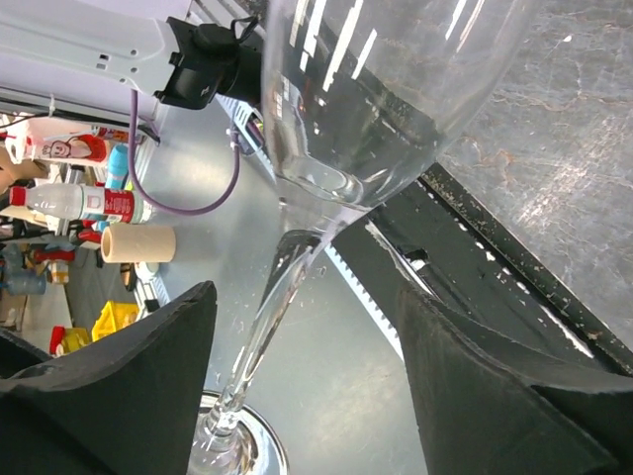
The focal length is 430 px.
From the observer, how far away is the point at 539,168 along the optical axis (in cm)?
31.2

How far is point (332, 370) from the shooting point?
0.453 m

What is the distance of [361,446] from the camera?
0.421 metres

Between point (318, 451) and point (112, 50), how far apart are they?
17.95 inches

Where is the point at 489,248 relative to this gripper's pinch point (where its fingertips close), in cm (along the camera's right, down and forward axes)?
(14.0, -0.9, 18.8)

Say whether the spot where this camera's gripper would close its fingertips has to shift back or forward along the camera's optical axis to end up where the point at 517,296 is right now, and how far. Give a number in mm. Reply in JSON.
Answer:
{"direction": "forward", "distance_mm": 170}

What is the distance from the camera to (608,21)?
28.2cm

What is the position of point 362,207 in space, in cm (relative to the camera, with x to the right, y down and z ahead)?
(1.3, -0.8, 11.7)

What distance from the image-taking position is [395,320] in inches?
15.58

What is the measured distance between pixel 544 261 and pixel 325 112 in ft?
0.870

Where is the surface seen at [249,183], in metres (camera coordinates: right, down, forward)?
(-0.091, -0.073, 0.579)

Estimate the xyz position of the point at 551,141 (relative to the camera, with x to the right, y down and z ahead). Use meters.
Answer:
(0.168, -0.069, 0.306)

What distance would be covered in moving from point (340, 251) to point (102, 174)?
2.898 feet

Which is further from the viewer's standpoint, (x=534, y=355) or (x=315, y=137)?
(x=315, y=137)

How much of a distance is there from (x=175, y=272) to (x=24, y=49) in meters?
0.444

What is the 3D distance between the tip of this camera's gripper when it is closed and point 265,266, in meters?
0.402

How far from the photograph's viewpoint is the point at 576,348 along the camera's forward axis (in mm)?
290

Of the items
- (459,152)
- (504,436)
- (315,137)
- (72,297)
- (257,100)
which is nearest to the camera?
(504,436)

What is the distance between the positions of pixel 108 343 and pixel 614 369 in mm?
307

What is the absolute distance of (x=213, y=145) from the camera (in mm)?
659

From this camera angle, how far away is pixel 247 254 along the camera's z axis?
1.897 ft

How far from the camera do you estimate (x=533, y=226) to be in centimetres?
31.4

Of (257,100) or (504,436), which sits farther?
(257,100)

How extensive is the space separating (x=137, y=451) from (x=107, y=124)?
82.8cm

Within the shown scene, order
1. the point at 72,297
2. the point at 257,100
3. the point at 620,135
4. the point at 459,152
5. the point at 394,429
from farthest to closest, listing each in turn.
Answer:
the point at 72,297 → the point at 257,100 → the point at 394,429 → the point at 459,152 → the point at 620,135

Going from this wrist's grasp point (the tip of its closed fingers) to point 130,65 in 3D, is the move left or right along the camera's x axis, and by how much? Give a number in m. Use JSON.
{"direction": "left", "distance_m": 0.175}
